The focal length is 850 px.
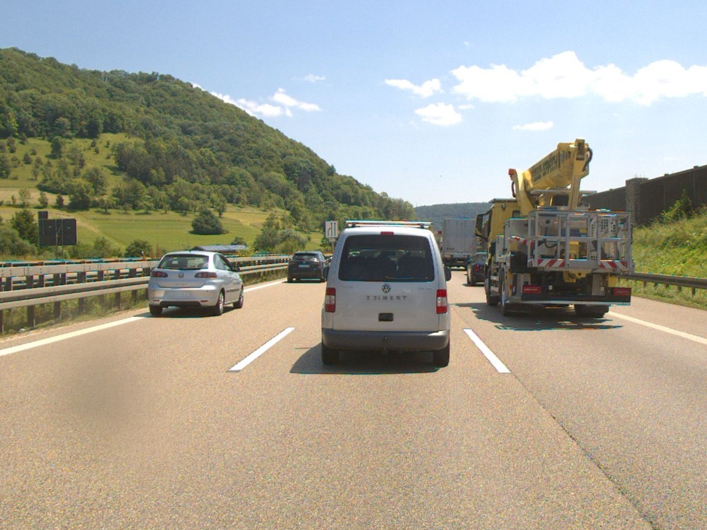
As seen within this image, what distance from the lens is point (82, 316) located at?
64.5 feet

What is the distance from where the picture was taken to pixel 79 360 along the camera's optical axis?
1190 centimetres

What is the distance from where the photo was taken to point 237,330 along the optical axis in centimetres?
1633

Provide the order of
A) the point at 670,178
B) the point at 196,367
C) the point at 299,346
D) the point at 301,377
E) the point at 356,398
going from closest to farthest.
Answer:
1. the point at 356,398
2. the point at 301,377
3. the point at 196,367
4. the point at 299,346
5. the point at 670,178

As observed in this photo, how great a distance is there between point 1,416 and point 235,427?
7.48 feet

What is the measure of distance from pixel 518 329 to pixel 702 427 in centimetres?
926

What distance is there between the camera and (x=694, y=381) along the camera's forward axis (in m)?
9.91

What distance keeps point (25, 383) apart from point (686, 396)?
730cm

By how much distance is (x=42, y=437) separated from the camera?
23.3 feet

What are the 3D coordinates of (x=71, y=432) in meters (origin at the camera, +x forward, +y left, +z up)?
(7.33, 2.35, -1.34)

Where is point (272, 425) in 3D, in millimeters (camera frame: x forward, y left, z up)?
(7496, 701, -1334)

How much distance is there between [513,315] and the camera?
65.2ft

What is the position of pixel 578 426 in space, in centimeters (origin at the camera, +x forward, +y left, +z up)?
(738, -198, -135)

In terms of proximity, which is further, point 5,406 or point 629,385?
point 629,385

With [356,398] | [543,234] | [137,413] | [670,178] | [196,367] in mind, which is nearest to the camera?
[137,413]

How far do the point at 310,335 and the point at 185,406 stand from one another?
7.02 metres

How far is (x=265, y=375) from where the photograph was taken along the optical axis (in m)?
10.5

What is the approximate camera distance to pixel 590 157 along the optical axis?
1783 centimetres

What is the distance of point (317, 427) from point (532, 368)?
4.42 m

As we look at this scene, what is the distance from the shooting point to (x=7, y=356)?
12.5 metres

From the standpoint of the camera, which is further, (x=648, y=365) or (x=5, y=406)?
(x=648, y=365)

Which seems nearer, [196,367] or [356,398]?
[356,398]

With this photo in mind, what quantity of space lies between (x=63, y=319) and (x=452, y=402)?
1279 centimetres
